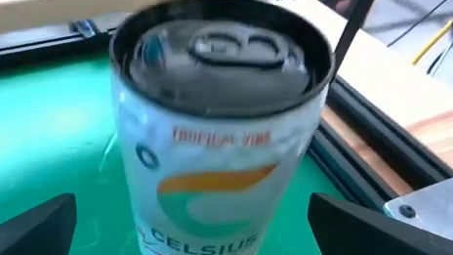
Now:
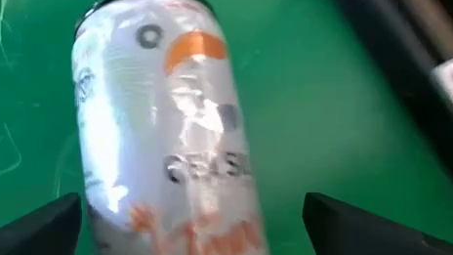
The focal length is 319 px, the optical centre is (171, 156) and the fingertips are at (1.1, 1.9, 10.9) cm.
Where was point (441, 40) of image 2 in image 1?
[392, 192]
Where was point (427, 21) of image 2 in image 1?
[383, 183]
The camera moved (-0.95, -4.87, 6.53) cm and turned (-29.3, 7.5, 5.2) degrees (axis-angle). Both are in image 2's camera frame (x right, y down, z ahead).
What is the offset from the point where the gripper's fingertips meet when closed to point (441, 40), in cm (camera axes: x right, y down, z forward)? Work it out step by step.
Match in image 1: (392, 192)
Lens distortion: small
Corrected for the turn = (392, 192) rotated by (29.3, -7.5, -5.2) degrees = (346, 6)
Parallax in x = 346 - 441 = -95 px
Pixels from centre = 346 - 171 = 175 px
Depth = (focal length · move right - pixels from centre · move ahead) / parallax = (319 · (-0.95) - 175 · 6.53) / (-95) = (-303.05 - 1142.75) / (-95) = -1445.8 / (-95) = 15.2 cm
Right of the camera ≈ 13.1 cm
Down from the camera ≈ -5.6 cm
From the fingertips = (right, down, depth) - fingertips = (13.1, -5.6, 15.2) - (1.1, 1.9, 10.9) = (12.0, -7.5, 4.3) cm
Would the fingertips close on that exact spot? no
